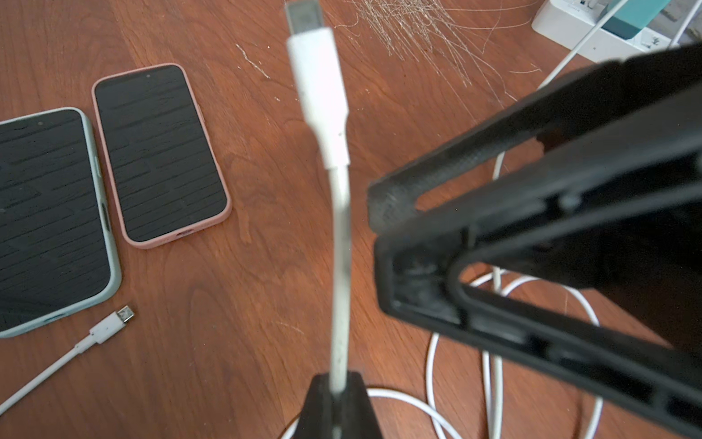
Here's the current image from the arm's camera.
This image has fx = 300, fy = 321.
1. Where along the depth axis is the teal case @ (42, 220), counting from the camera?
~19.3 cm
2. Which one's further back, the teal charger @ (637, 3) or the pink case @ (159, 152)?
the teal charger
3. What depth would a depth sensor at the camera report for the surface at (331, 94)?
~6.8 cm
4. How much deeper does the surface at (205, 68) sit in the image than the surface at (584, 432)?
~5.8 cm
5. Depth-wise, which is further back, the surface at (109, 98) or the surface at (415, 82)?
the surface at (415, 82)
